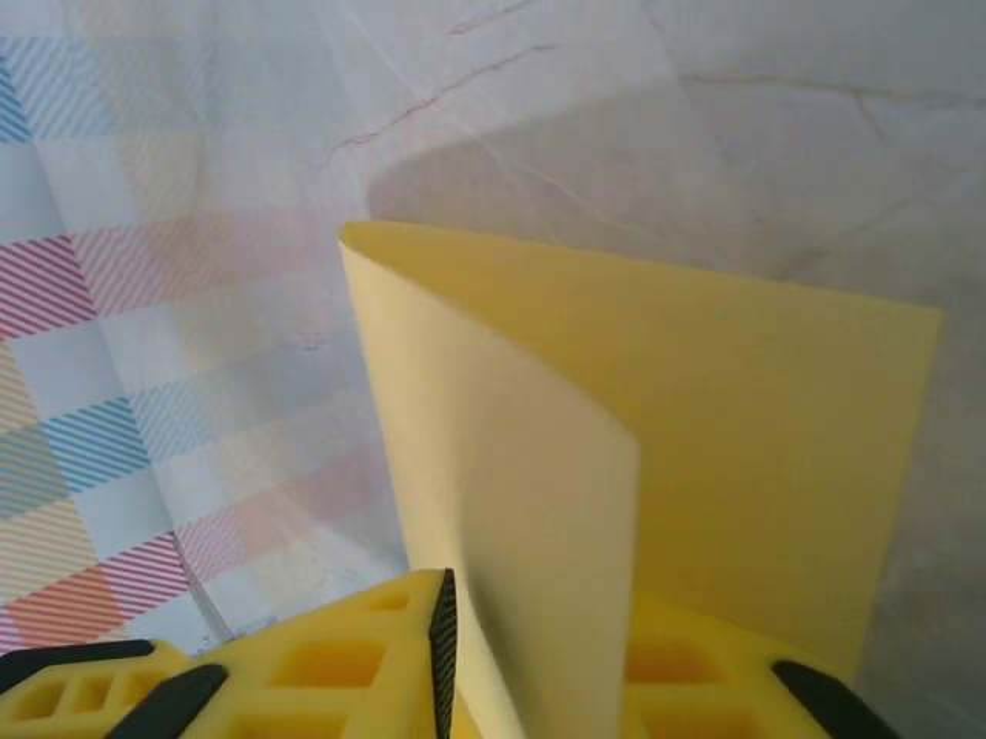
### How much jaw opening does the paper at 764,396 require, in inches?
1.5 inches

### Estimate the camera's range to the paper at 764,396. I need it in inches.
2.5 inches

